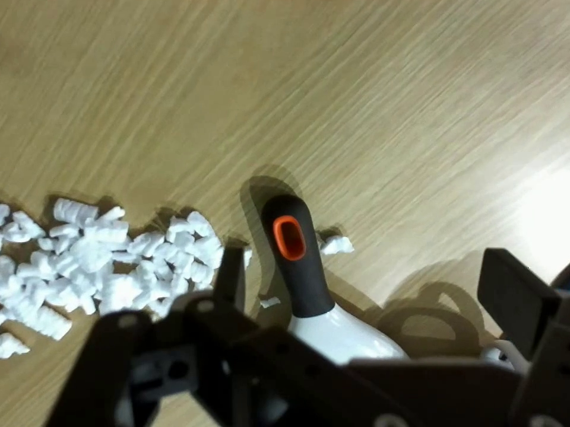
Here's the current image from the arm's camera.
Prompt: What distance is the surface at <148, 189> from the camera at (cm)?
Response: 32.8 cm

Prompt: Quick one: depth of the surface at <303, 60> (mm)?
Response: 286 mm

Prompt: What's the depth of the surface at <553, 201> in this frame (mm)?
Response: 342 mm

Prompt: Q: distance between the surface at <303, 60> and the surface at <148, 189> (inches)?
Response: 5.8 in

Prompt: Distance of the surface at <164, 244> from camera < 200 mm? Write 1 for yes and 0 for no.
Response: 0

